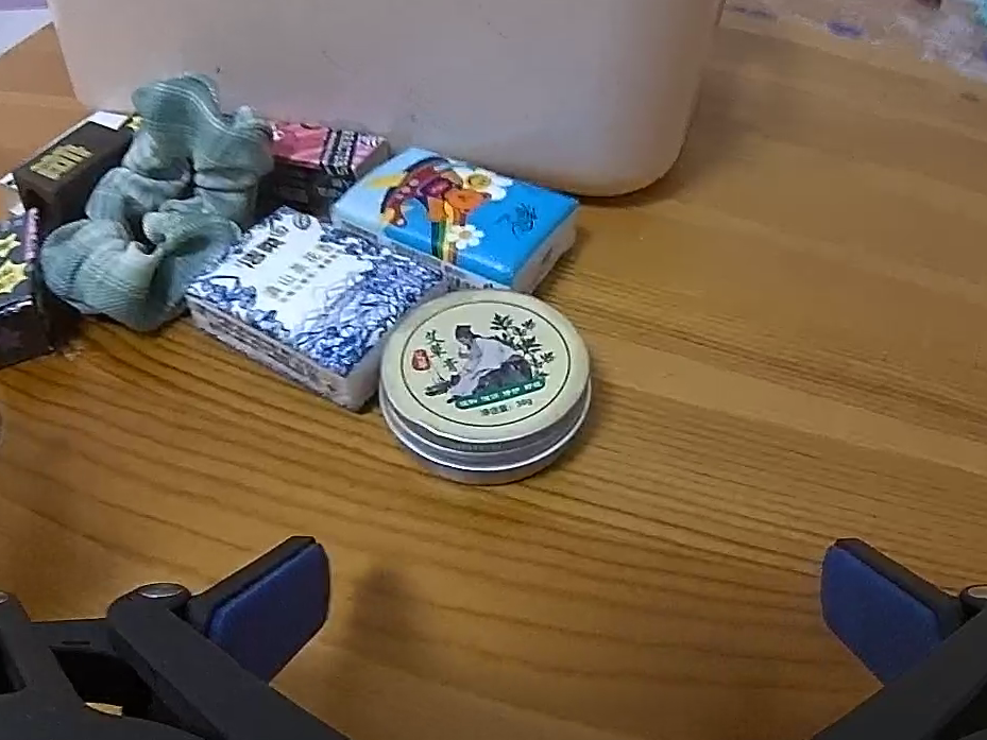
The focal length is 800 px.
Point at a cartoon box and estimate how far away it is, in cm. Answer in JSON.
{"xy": [459, 217], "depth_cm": 23.7}
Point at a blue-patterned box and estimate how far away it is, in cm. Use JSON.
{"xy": [309, 297], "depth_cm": 20.6}
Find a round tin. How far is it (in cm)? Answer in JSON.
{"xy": [485, 383], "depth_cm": 19.5}
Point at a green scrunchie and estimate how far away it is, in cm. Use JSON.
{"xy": [166, 203], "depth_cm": 23.2}
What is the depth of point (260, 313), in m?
0.201
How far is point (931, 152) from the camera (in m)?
0.353
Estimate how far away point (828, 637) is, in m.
0.177
